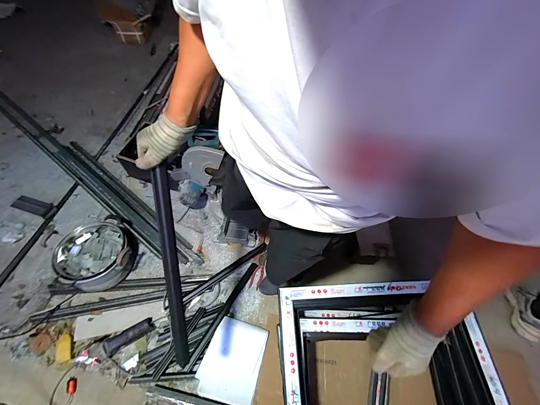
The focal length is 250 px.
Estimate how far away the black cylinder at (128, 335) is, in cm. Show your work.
Opposite edges: (103, 351), (152, 320)
True span across the view ≈ 23.9 cm
Span in pixels = √((152 - 103)² + (351 - 320)²) = 58 px
Distance = focal length × true span / span in pixels = 250 × 23.9 / 58 = 103.0 cm
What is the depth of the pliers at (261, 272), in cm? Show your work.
Opposite edges: (263, 252), (250, 287)
True span across the view ≈ 18.5 cm
Span in pixels = √((263 - 250)² + (287 - 252)²) = 37 px
Distance = focal length × true span / span in pixels = 250 × 18.5 / 37 = 125.0 cm
